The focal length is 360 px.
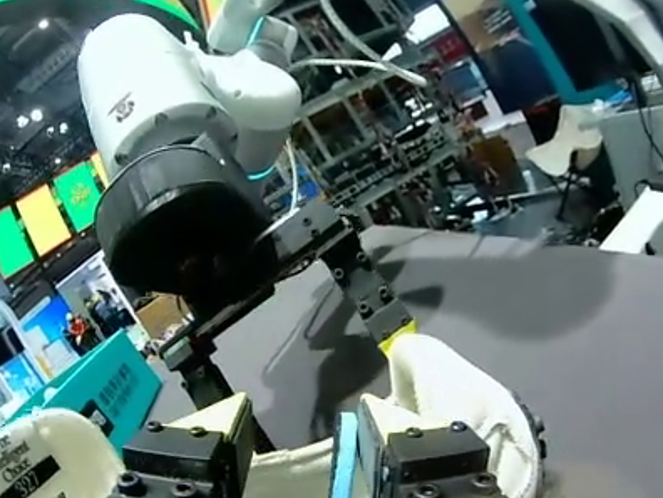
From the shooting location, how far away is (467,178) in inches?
108.68

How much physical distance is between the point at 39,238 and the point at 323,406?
6314 mm

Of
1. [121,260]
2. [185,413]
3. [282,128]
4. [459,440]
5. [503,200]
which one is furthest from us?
[503,200]

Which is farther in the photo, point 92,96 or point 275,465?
point 92,96

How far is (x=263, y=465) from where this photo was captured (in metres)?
0.128

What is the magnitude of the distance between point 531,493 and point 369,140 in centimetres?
245.0

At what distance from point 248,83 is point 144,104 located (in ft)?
0.411

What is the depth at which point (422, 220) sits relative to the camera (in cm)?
259.8

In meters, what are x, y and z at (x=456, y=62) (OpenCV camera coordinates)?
(1.677, -2.507, 4.088)

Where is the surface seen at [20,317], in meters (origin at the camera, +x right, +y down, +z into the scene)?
(-5.136, 1.052, 4.104)

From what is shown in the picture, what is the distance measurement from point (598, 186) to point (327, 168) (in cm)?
183.2

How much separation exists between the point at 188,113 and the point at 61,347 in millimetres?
6165

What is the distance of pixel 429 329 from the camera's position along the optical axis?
1.129 feet

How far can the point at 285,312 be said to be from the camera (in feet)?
2.170

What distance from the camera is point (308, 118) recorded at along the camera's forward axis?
2294 mm

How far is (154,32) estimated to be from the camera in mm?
225

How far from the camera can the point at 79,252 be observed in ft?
15.319

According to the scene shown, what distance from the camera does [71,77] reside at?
376.4cm

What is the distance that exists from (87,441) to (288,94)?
309 millimetres

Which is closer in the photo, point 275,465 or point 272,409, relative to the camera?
point 275,465

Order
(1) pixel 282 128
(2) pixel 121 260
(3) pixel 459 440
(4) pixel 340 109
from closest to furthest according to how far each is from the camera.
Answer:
1. (3) pixel 459 440
2. (2) pixel 121 260
3. (1) pixel 282 128
4. (4) pixel 340 109

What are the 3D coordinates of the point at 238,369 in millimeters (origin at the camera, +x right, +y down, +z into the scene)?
(-143, 185, 513)

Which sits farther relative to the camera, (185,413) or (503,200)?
(503,200)
